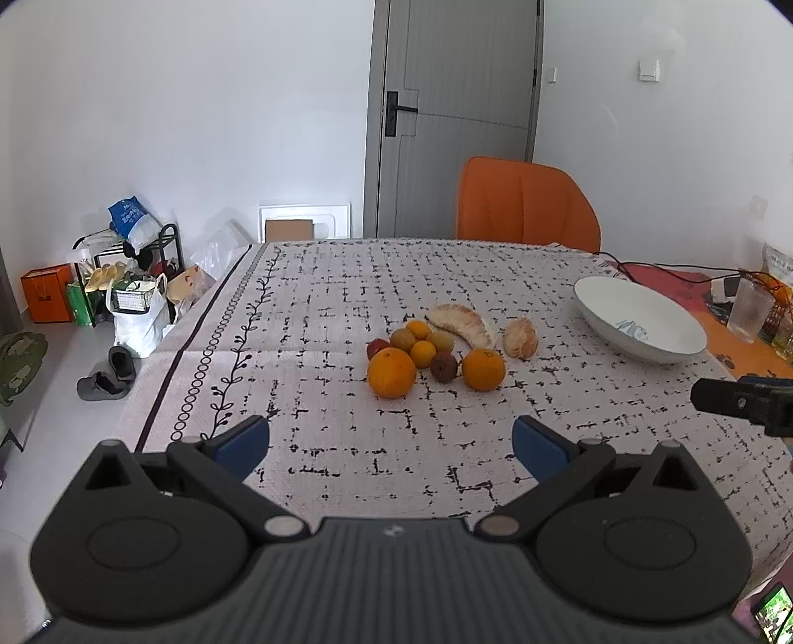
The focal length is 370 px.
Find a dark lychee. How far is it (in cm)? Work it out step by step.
Pixel: (442, 368)
Endpoints: (442, 383), (446, 352)
Apparent span = sqrt((446 - 442)^2 + (383 - 352)^2) = 31 px
True span: about 2.8 cm
Depth = focal length * true span / apparent span = 370 * 2.8 / 31 = 33.4 cm
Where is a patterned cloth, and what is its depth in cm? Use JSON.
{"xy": [347, 446], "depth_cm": 25.9}
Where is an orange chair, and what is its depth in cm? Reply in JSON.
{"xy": [526, 206], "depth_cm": 96.7}
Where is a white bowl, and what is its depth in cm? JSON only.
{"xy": [640, 320], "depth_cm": 45.4}
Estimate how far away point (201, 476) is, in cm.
7.1
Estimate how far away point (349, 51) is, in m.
1.381
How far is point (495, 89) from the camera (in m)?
1.557
